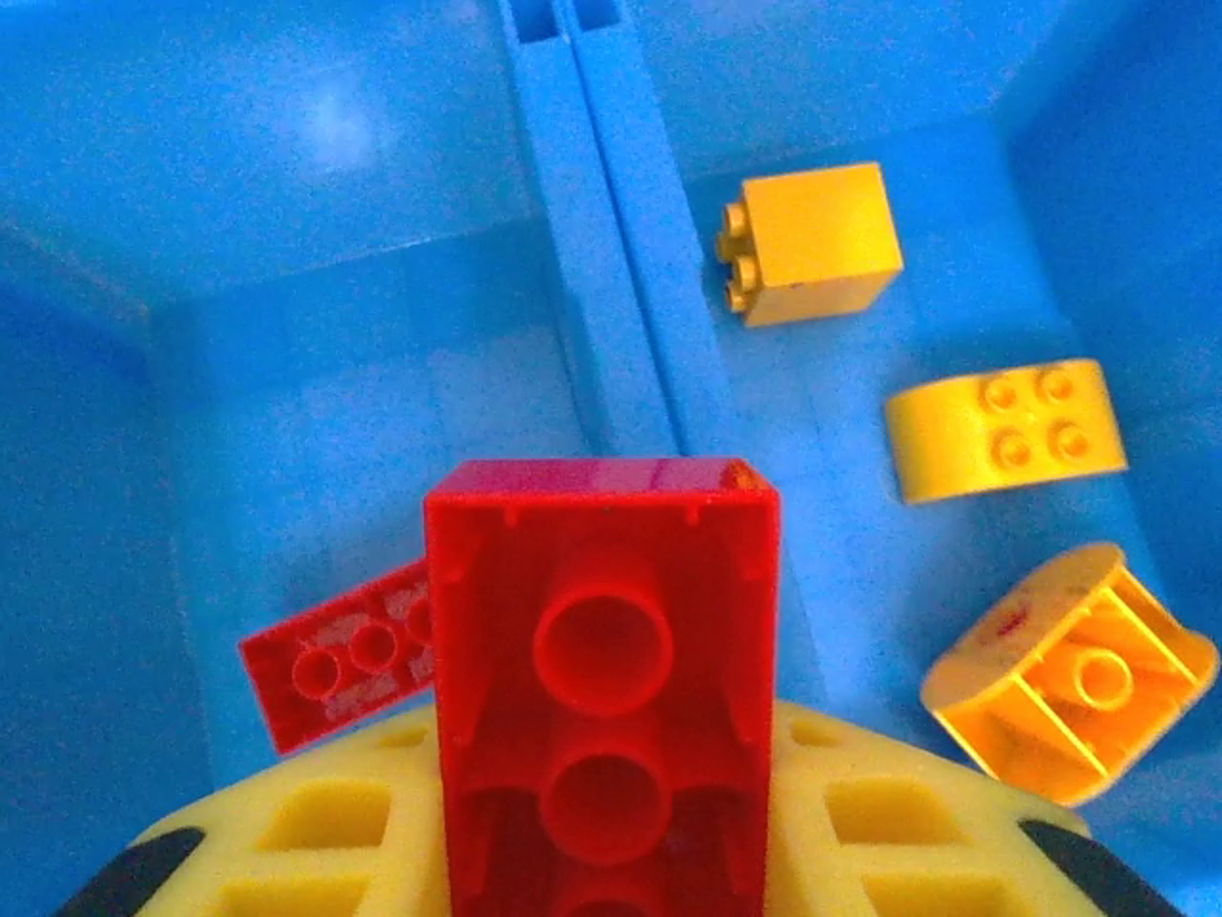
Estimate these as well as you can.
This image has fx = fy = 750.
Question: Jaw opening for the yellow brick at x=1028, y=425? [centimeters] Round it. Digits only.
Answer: 3

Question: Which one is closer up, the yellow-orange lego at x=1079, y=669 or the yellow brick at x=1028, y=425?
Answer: yellow-orange lego

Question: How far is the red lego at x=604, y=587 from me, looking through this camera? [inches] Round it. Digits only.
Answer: 2

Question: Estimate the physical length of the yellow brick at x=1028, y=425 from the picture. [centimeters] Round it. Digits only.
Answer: 6

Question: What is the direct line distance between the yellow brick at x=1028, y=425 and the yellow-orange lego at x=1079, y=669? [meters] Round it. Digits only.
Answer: 0.07

